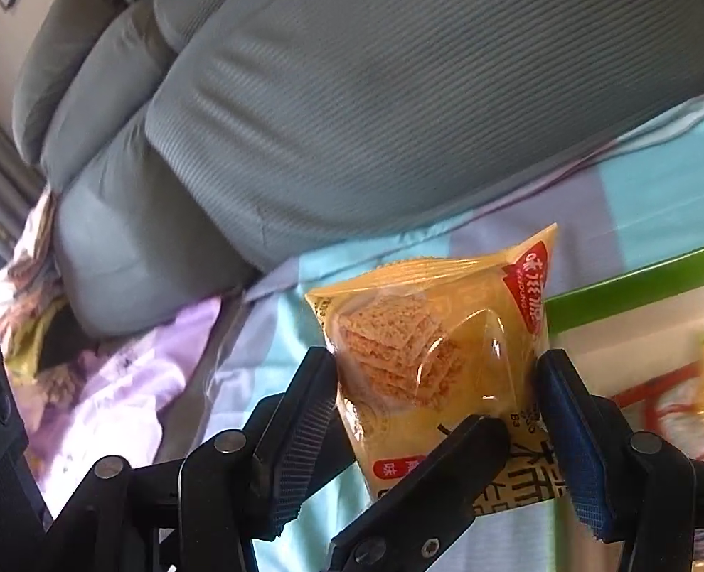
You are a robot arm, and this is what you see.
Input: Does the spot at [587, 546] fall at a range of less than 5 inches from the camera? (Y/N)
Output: N.
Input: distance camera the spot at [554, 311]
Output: 228 millimetres.
